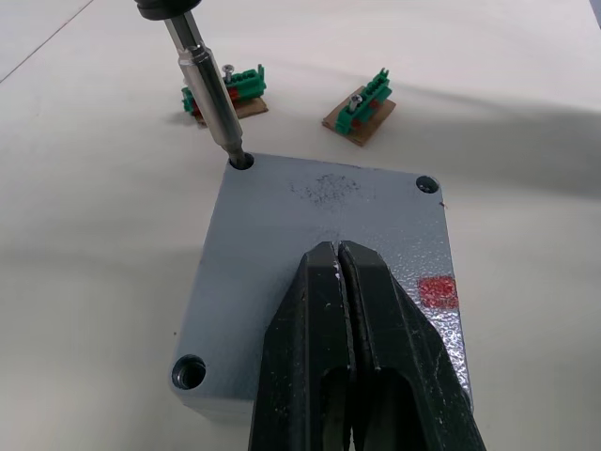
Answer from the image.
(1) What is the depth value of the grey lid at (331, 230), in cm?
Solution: 11.0 centimetres.
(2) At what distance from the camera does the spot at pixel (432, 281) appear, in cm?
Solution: 10.4 centimetres.
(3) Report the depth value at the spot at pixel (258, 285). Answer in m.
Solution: 0.099 metres.
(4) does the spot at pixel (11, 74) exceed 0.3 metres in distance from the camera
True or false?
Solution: False.
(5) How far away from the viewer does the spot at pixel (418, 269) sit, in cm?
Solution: 10.5 centimetres.
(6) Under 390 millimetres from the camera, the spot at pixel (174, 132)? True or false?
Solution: True.
